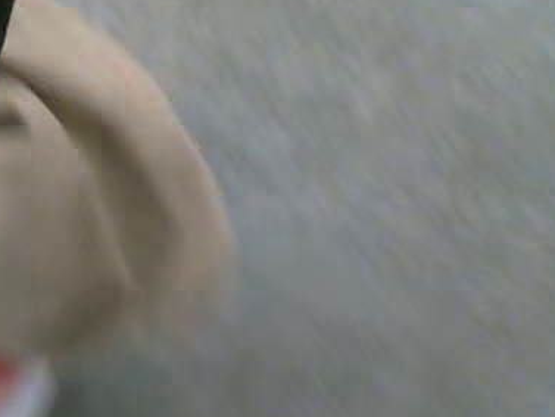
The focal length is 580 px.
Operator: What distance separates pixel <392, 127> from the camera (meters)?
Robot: Looks like 0.64 meters.
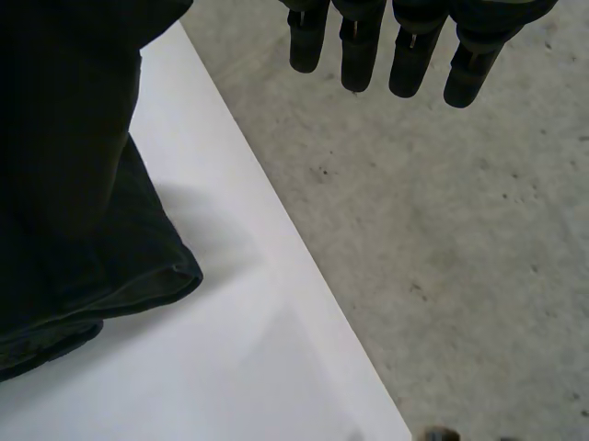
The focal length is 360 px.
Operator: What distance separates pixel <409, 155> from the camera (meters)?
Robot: Looks like 0.49 meters.
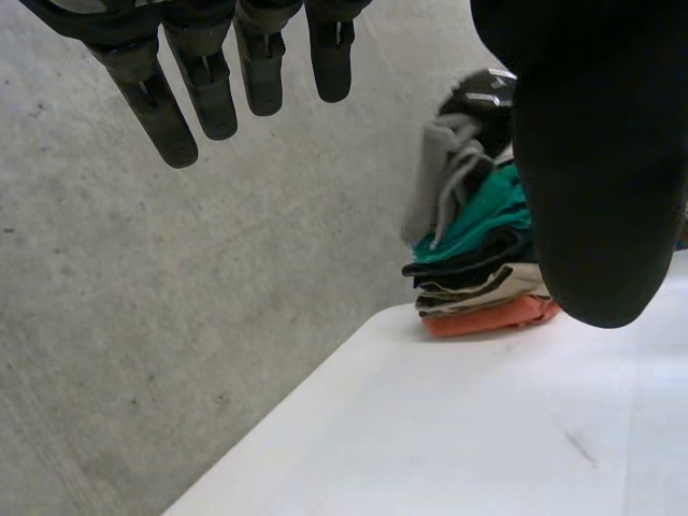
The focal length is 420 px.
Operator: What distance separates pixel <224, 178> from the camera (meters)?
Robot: Looks like 0.77 meters.
